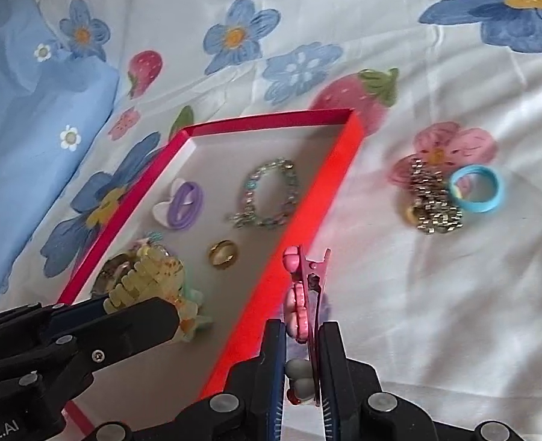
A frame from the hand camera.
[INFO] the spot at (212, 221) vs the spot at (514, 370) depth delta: 17.5 centimetres
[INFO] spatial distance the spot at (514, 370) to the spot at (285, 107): 35.8 centimetres
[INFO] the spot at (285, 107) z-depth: 41.4 centimetres
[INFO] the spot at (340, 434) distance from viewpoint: 7.1 centimetres
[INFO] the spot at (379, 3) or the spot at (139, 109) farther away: The spot at (139, 109)
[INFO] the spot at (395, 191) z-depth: 24.8 centimetres
